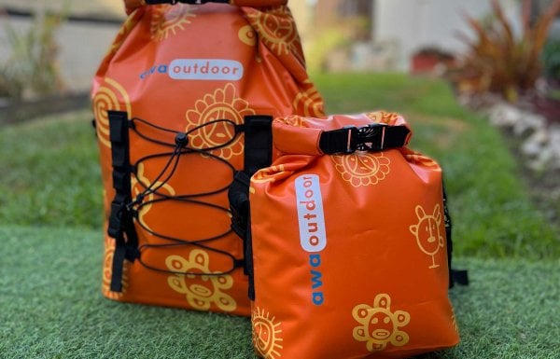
<question>Check: the elastic bungee cord nearer than 2.2ft to camera?
a: Yes b: No</question>
<answer>b</answer>
<question>Report the depth value at the black strap at (120, 199).
a: 10.9ft b: 4.5ft c: 7.0ft</question>
<answer>b</answer>
<question>Taking 2ft as the threshold, is the spot at (296, 287) beyond it from the camera?
a: No b: Yes</question>
<answer>b</answer>
<question>What is the distance between the camera and the black plastic buckle at (116, 219)?
a: 2.7ft b: 7.5ft c: 1.6ft d: 4.5ft</question>
<answer>d</answer>
